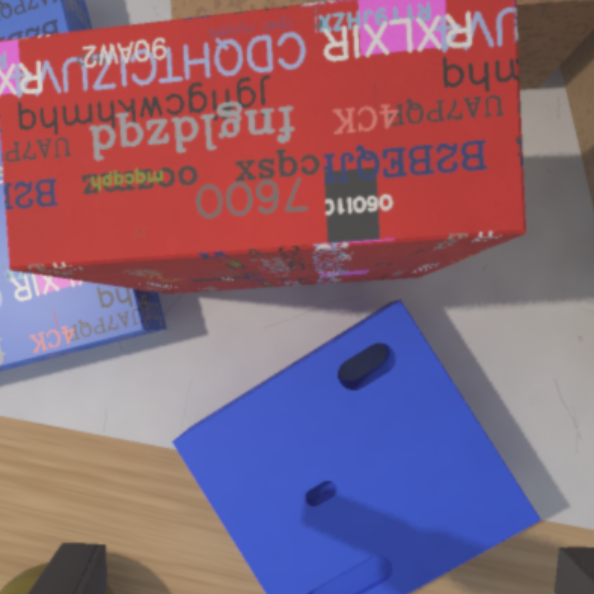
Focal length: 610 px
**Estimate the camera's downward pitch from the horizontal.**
87 deg

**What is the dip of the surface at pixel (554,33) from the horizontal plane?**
90 deg

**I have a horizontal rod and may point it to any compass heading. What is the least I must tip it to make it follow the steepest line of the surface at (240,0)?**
0 deg

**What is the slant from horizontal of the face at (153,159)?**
0 deg

